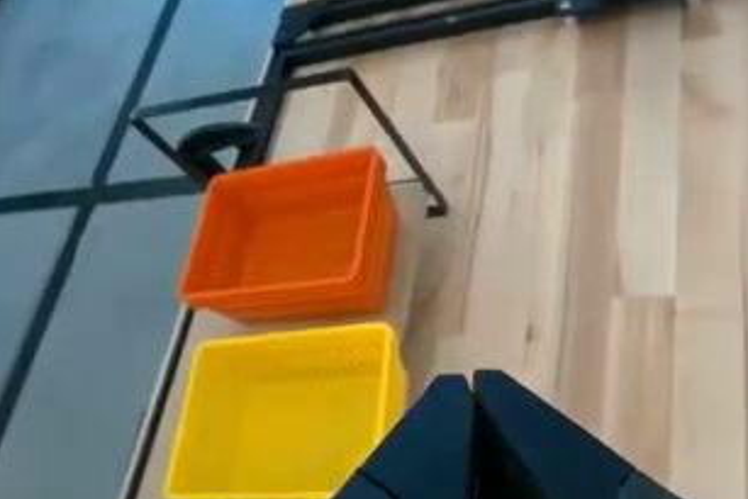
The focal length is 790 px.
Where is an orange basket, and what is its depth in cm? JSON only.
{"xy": [296, 234], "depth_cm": 66.4}
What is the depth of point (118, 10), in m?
3.03
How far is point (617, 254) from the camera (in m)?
0.59
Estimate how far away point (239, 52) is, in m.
2.51
